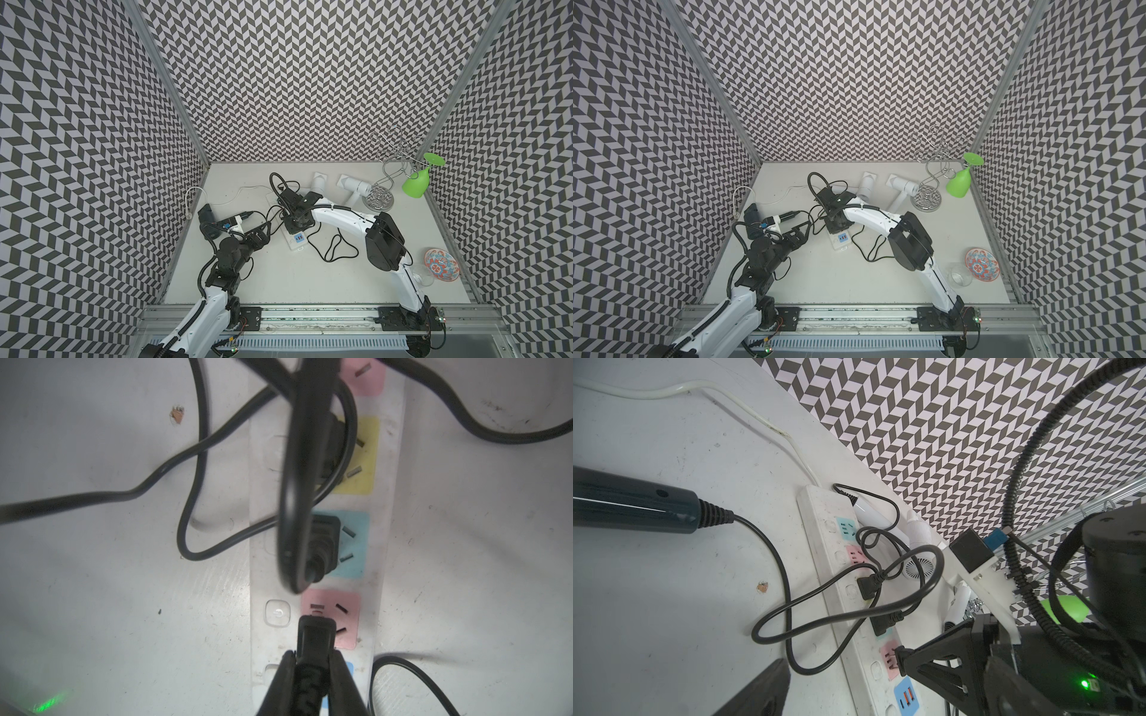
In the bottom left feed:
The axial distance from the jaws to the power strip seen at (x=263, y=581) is 3.9cm.
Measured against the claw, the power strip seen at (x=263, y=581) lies left.
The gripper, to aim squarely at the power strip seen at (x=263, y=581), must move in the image up.
